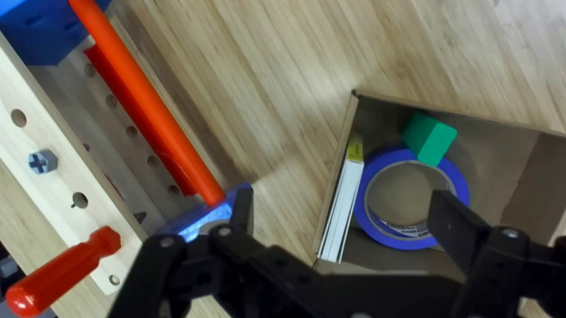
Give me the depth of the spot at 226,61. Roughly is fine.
33 cm

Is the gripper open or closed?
The gripper is open.

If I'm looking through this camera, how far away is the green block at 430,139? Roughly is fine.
22 cm

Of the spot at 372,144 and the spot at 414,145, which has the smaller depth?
the spot at 414,145

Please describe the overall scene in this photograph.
A light wood-grain surface holds an open cardboard box containing a roll of blue tape, a green block and a slim white and yellow item. To the left is a wooden frame with drilled holes, a metal bolt, blue parts and a red rod, with a red-handled tool near the lower left. Dark gripper fingers extend into view from the bottom edge.

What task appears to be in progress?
Possibly placing items into or taking items from a box

